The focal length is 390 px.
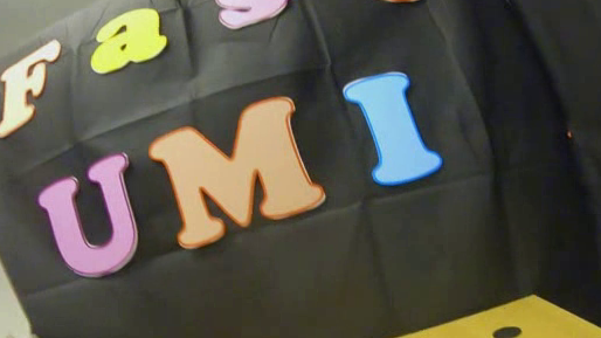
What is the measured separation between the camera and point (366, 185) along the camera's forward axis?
85.4 centimetres

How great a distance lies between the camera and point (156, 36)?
999 mm

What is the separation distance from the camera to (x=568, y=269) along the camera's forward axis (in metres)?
0.78

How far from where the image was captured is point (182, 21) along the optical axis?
3.282ft

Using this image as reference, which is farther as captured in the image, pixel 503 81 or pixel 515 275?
pixel 503 81

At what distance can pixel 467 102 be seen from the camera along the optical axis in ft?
2.87

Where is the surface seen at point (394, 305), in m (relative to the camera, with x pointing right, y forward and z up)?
(0.216, 0.799, -0.342)

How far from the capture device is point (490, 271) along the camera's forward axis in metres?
0.79

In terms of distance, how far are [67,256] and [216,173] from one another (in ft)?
1.64

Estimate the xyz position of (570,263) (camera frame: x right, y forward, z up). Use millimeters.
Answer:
(681, 777, -210)

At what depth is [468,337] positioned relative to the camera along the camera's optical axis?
2.063 feet

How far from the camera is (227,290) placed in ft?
2.77

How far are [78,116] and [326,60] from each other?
2.243 ft

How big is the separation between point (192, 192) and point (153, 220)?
0.12 m

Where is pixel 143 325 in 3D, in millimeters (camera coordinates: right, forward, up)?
(-414, 849, -420)

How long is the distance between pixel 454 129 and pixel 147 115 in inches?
29.21

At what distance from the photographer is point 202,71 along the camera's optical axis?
0.95 metres

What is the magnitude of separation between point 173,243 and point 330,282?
38.8 cm

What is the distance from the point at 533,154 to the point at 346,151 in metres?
0.46
